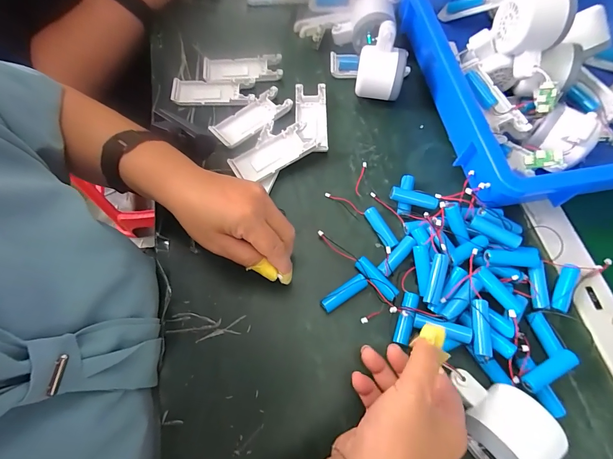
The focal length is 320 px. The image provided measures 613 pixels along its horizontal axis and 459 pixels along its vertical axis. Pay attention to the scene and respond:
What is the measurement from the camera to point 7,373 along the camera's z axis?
0.595ft

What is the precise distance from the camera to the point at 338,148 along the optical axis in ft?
1.30

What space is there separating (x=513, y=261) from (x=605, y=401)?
0.14m

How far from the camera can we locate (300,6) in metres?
0.49

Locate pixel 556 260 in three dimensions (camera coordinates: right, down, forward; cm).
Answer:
(25.4, 3.1, 32.5)

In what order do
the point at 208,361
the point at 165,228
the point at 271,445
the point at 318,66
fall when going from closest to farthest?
the point at 271,445 < the point at 208,361 < the point at 165,228 < the point at 318,66

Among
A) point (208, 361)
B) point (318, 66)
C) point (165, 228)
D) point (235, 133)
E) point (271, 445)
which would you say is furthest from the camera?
point (318, 66)

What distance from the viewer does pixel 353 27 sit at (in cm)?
42.9

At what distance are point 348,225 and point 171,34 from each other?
38.6 centimetres

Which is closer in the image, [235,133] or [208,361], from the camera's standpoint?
[208,361]

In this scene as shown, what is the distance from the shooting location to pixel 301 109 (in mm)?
420

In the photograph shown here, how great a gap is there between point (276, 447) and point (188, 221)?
0.21 meters

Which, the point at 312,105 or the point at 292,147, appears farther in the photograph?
the point at 312,105

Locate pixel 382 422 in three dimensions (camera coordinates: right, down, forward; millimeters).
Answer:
(49, 125, 206)

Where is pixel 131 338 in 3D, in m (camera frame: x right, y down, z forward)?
(-0.141, 0.088, 0.258)

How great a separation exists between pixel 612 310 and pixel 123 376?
44.7 cm

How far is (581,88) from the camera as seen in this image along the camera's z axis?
38.1cm

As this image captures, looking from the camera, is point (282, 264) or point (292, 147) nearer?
point (282, 264)

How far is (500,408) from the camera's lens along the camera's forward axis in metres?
0.25

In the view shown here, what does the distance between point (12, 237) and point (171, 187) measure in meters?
0.11

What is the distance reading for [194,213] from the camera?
0.892ft

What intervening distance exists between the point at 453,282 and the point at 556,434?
0.420 feet

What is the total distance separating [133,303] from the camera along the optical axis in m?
0.27
